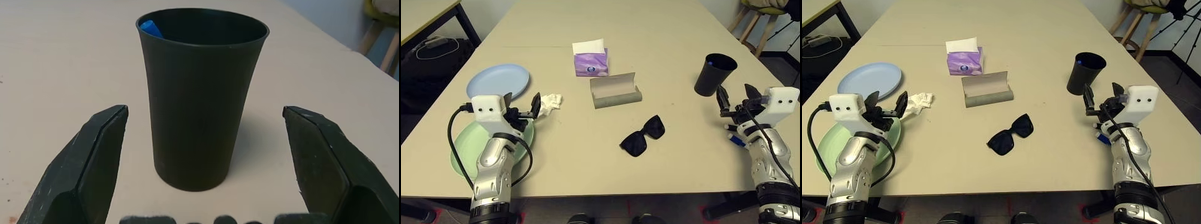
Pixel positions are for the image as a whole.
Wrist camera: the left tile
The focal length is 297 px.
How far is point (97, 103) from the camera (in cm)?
30.5
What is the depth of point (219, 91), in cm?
17.3
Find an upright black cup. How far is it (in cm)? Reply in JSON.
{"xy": [195, 106], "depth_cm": 17.2}
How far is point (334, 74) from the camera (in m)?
0.399
